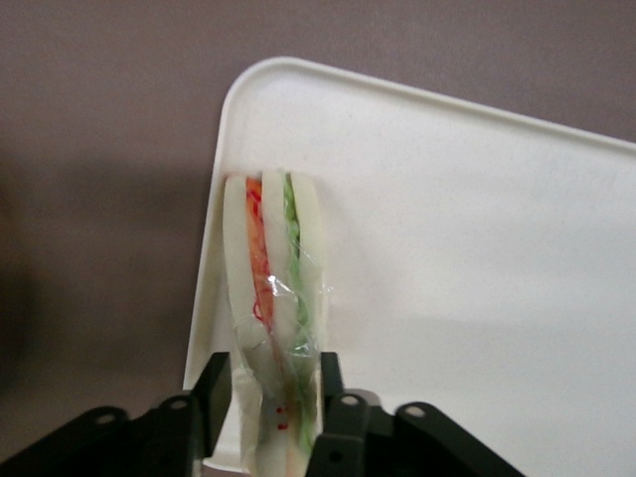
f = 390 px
<question>The tray located at 477,249 vs the sandwich located at 273,288, which is nearer the lens?</question>
<answer>The sandwich.</answer>
<question>i need the depth for the surface at 332,161
(in mm) A rough figure will do.</question>
<answer>Around 221 millimetres.</answer>
<question>What's the distance to the surface at 551,173 from the camera position (mm)? A rough figure will do.</question>
<answer>Around 230 millimetres.</answer>
<question>Between the surface at 250,452 and the surface at 234,109, which is further from where the shot was taken?</question>
<answer>The surface at 234,109.</answer>
<question>For this image, determine the depth of the surface at 288,214. (in mm) A rough figure will do.</question>
<answer>Around 199 millimetres.</answer>
<question>Is the surface at 276,227 less than 100 millimetres from the camera?</question>
<answer>No.</answer>
